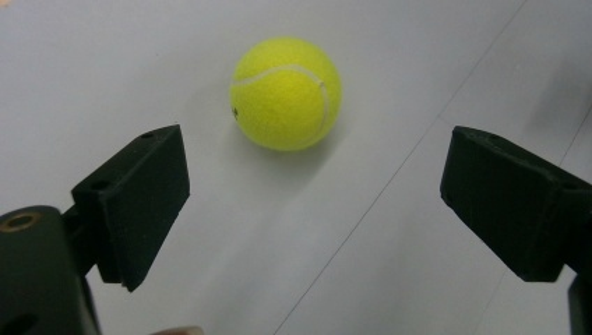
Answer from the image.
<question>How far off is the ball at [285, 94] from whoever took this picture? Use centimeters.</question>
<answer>15.1</answer>
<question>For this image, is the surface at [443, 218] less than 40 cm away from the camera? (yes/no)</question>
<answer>yes</answer>
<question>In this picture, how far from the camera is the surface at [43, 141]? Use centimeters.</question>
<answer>18.7</answer>
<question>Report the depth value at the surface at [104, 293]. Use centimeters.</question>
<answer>16.1</answer>
